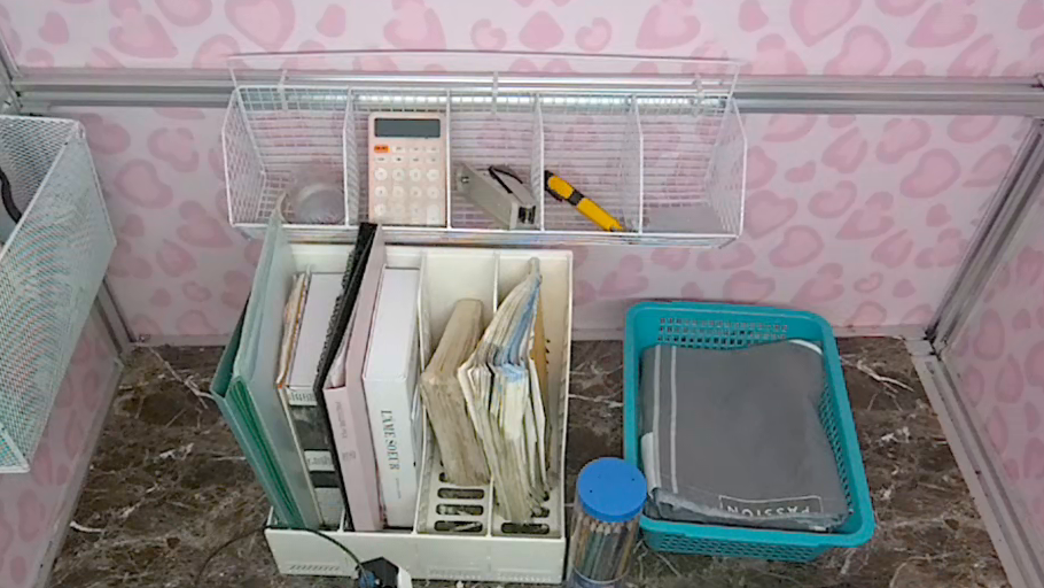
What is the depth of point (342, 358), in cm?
78.8
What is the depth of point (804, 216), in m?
1.12
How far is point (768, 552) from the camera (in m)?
0.97
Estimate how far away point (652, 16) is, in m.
0.93
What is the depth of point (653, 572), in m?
0.99
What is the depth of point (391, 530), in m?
1.02
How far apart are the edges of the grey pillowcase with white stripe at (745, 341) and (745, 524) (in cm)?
27.0
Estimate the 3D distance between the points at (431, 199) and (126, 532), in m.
0.54
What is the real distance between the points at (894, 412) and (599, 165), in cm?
51.3
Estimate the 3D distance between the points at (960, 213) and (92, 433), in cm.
119.8
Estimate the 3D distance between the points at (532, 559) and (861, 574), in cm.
38.4
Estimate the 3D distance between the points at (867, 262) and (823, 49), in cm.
33.5
